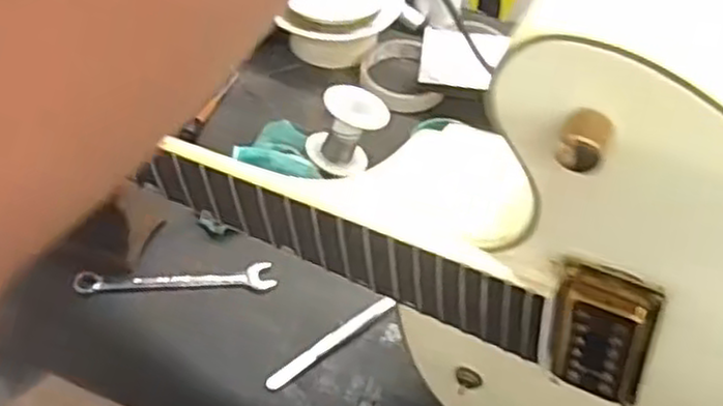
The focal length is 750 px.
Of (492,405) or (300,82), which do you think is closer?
(492,405)

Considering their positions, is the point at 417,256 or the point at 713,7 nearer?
the point at 713,7

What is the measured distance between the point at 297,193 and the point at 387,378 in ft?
0.62

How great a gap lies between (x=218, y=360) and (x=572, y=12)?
336 millimetres

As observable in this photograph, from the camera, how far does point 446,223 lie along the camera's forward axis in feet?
1.22

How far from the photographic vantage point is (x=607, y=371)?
0.35m

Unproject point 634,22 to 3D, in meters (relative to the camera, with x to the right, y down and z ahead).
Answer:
(0.107, -0.071, 0.297)

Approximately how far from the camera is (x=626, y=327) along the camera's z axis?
0.33 m

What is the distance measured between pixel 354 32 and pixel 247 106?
12.1cm

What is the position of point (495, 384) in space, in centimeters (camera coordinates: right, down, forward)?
(7.8, 10.6, 43.9)

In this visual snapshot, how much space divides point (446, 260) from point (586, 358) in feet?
0.26

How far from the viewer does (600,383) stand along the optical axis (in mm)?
360

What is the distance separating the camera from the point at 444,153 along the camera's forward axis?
40.5 centimetres

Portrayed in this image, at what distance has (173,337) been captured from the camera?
521 mm

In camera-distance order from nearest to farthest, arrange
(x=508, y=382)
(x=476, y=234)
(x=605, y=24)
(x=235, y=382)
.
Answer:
(x=605, y=24)
(x=476, y=234)
(x=508, y=382)
(x=235, y=382)

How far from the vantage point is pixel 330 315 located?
0.55 meters

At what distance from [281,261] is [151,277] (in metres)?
0.10

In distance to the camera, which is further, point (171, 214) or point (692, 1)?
point (171, 214)

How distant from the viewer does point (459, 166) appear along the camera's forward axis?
395 millimetres

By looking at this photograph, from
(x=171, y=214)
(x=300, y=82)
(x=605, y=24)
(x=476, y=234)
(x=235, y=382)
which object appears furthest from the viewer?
(x=300, y=82)

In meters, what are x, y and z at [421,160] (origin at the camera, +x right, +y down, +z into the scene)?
(0.032, -0.023, 0.404)

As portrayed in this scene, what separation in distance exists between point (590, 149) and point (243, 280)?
343 mm

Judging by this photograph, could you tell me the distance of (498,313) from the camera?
1.188 ft
